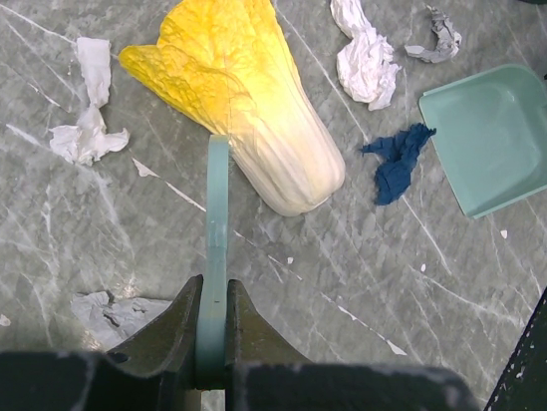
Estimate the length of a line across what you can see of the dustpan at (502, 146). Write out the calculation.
Physical size ≈ 14.7 cm
Endpoints: (475, 75), (522, 198)
Apparent size = √((522 − 475)² + (198 − 75)²) = 132 px
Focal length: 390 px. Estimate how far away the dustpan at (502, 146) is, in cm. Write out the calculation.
Depth = focal length × physical size / apparent size = 390 × 14.7 / 132 = 43.4 cm
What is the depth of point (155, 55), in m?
0.29
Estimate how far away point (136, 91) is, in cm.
36.7
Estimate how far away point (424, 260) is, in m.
0.40
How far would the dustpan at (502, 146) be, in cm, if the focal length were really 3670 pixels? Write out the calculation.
Depth = focal length × physical size / apparent size = 3670 × 14.7 / 132 = 408.7 cm
